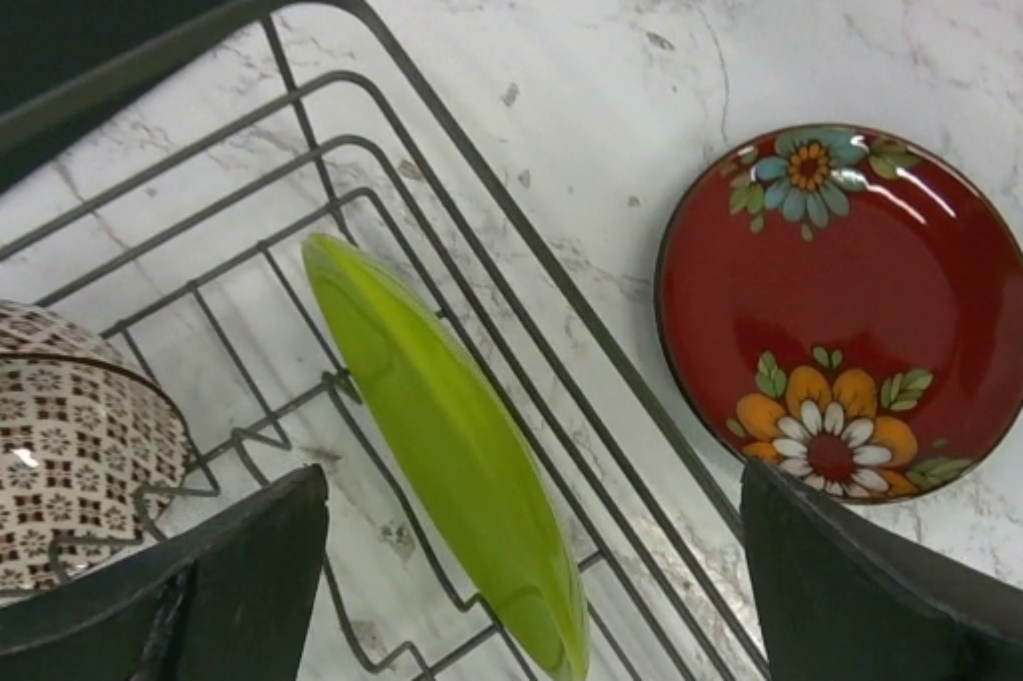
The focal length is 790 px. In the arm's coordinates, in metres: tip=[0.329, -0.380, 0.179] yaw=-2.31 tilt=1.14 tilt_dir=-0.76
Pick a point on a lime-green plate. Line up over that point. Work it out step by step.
Lime-green plate: at (464, 458)
Where the gripper would land: (528, 497)
Offset right in the image ≈ -0.014 m
Offset up in the image ≈ 0.008 m
Image right, in the arm's axes = (cos(yaw), sin(yaw)) = (cos(-2.31), sin(-2.31)) = (-0.674, -0.739)
Image up, in the arm's axes = (-sin(yaw), cos(yaw)) = (0.739, -0.674)
Move = offset right × image right + offset up × image up = -0.014 × (-0.674, -0.739) + 0.008 × (0.739, -0.674) = (0.015, 0.005) m
Target = tip + move = (0.329, -0.380) + (0.015, 0.005) = (0.344, -0.375) m
Length of the move = √(0.015² + 0.005²) = 0.016 m
Lined up before the move (within 0.02 m)? 0.016 < 0.02, so yes
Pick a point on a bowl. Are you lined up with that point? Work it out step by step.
Bowl: at (20, 452)
Where the gripper would land: (528, 497)
Offset right in the image ≈ -0.174 m
Offset up in the image ≈ 0.028 m
Image right, in the arm's axes = (cos(yaw), sin(yaw)) = (cos(-2.31), sin(-2.31)) = (-0.674, -0.739)
Image up, in the arm's axes = (-sin(yaw), cos(yaw)) = (0.739, -0.674)
Move = offset right × image right + offset up × image up = -0.174 × (-0.674, -0.739) + 0.028 × (0.739, -0.674) = (0.138, 0.110) m
Target = tip + move = (0.329, -0.380) + (0.138, 0.110) = (0.467, -0.270) m
Length of the move = √(0.138² + 0.110²) = 0.176 m
Lined up (within 0.02 m)? 0.176 ≥ 0.02, so no
